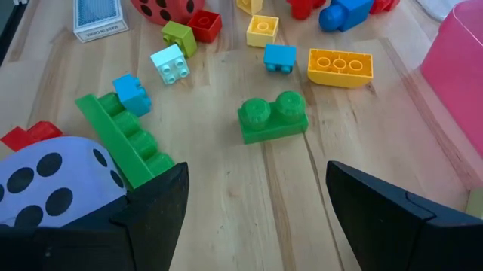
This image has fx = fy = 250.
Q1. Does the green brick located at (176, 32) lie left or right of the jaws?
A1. Left.

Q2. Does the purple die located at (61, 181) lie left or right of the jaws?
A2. Left.

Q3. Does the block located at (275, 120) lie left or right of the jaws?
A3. Right.

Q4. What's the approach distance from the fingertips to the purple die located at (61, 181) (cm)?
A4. 3.9 cm.

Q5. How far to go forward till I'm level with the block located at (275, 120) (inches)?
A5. 4.8 in.

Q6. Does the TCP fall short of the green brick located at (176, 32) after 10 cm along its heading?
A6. Yes.

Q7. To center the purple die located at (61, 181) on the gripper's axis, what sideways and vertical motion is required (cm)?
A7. Left: 12.5 cm; down: 2.6 cm.

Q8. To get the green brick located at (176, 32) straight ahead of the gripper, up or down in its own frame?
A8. Up.

